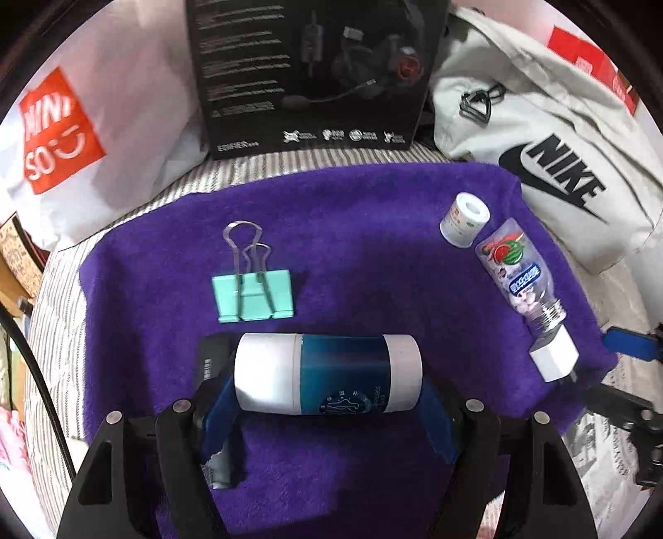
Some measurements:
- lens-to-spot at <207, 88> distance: 0.143 metres
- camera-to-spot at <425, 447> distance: 0.108 metres
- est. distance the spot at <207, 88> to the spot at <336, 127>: 0.125 metres
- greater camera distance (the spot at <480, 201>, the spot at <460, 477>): the spot at <480, 201>
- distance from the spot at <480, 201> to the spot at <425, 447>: 0.168 metres
